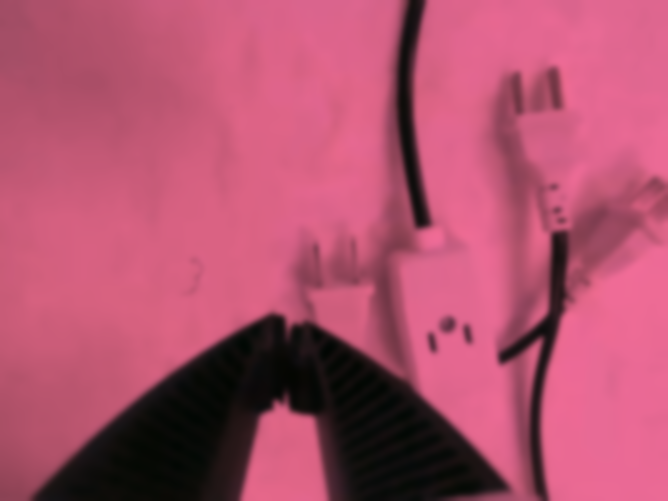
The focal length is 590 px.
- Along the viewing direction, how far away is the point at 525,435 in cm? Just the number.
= 23.2
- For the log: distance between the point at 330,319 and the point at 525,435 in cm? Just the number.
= 9.1
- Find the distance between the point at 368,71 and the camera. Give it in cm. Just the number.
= 20.3
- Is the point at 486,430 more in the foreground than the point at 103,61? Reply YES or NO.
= NO
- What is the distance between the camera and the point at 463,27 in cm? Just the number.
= 20.3
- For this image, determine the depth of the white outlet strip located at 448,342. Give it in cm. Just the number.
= 20.0
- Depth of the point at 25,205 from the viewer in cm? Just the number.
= 20.2
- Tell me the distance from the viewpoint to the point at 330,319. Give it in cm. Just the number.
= 21.5
